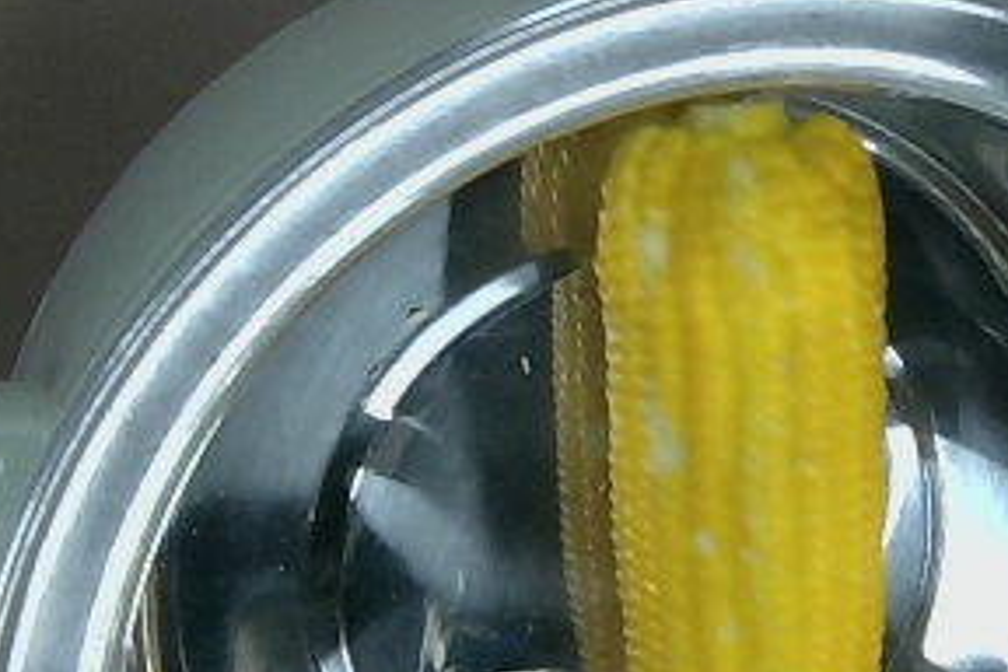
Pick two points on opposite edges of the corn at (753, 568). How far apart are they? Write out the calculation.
Actual span ≈ 4.8 cm
Edge pixels: (617, 568), (883, 568)
Span in the image = 883 - 617 = 266 px
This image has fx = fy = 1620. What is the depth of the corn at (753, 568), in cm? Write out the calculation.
Depth = focal length × actual span / span in the image = 1620 × 4.8 / 266 = 29.2 cm
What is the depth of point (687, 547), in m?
0.29
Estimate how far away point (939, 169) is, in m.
0.30
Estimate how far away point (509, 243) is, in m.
0.31
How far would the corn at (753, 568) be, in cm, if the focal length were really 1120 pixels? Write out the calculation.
Depth = focal length × actual span / span in the image = 1120 × 4.8 / 266 = 20.2 cm
